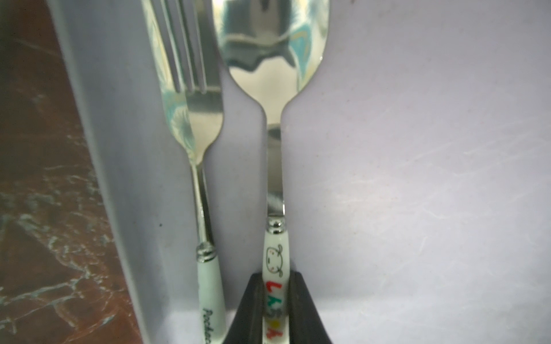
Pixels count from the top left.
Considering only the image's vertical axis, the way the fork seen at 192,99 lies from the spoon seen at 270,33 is down.
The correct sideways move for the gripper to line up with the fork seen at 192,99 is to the left.
